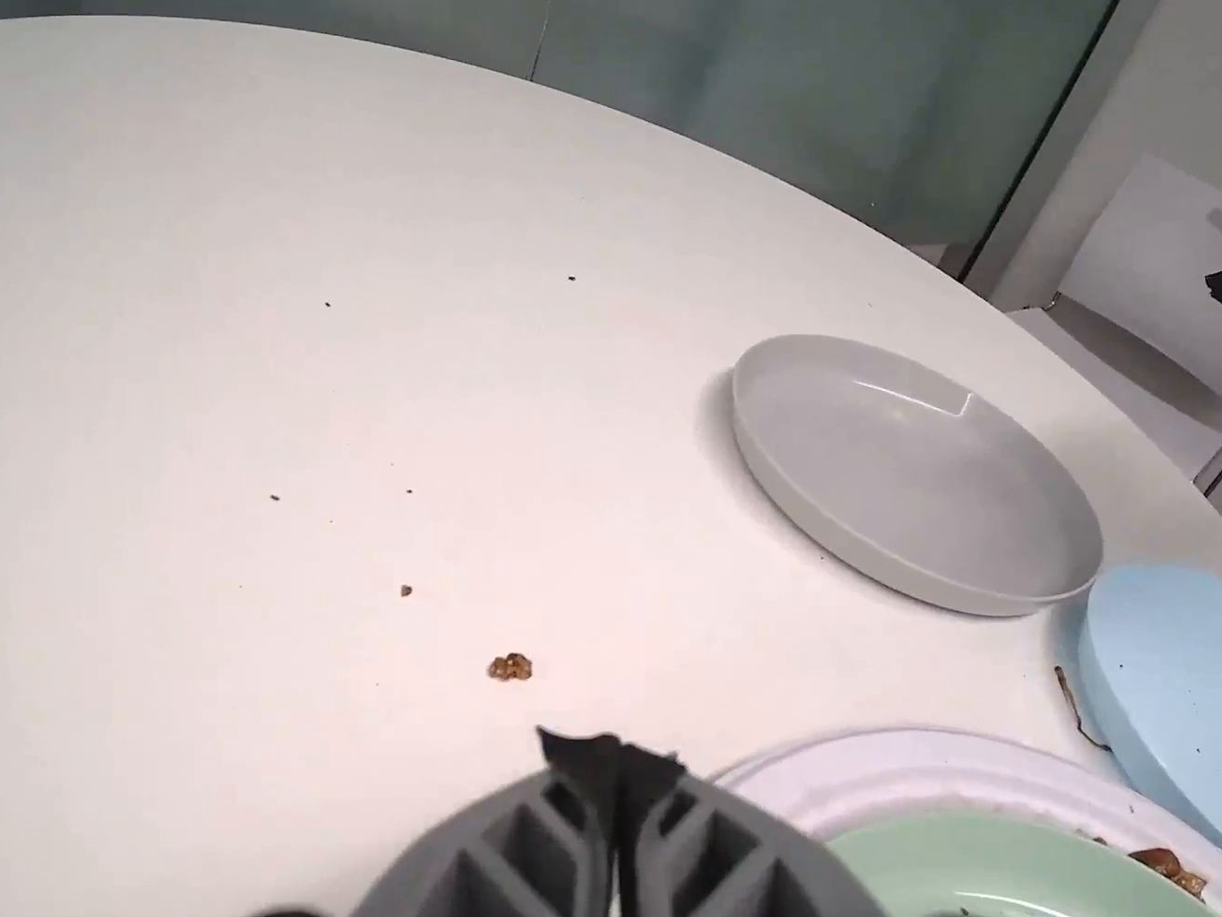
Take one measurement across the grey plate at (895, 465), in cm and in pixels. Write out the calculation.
True span ≈ 18.2 cm
Edges: (731, 389), (1097, 571)
Span in pixels = √((1097 − 731)² + (571 − 389)²) = 409 px
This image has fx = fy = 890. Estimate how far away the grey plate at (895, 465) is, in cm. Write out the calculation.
Distance from the camera = focal length × true span ÷ span in pixels = 890 × 18.2 ÷ 409 = 39.6 cm
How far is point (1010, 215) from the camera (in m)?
1.850
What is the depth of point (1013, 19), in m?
1.413
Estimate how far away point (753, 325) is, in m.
0.500
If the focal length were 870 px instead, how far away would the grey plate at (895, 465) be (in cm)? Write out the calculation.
Distance from the camera = focal length × true span ÷ span in pixels = 870 × 18.2 ÷ 409 = 38.7 cm
